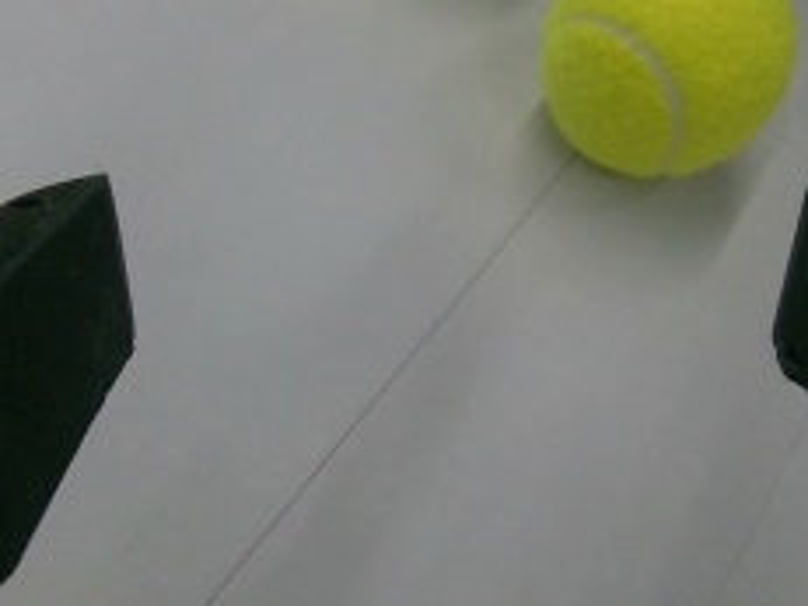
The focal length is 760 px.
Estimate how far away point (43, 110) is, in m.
0.22
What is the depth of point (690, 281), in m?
0.21
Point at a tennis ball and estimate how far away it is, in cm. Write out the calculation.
Pixel: (669, 26)
Edges: (543, 50), (795, 50)
Size in the image = 795 − 543 = 252 px
Actual size ≈ 6.3 cm
Distance = focal length × actual size / size in the image = 760 × 6.3 / 252 = 19.0 cm
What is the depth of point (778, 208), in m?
0.23
